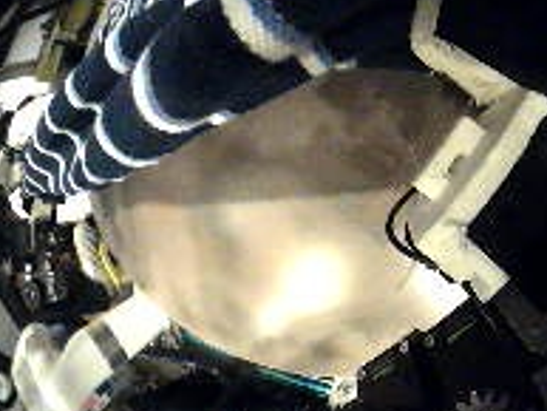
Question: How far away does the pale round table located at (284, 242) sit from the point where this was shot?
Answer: It's roughly 6.4 inches from the lens.

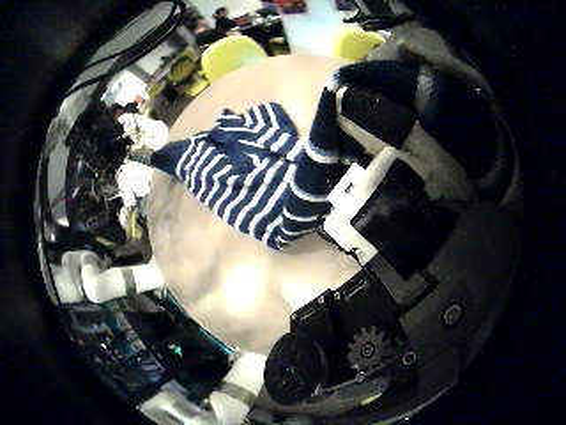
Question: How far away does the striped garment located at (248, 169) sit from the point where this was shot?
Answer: It's roughly 9.3 inches from the lens.

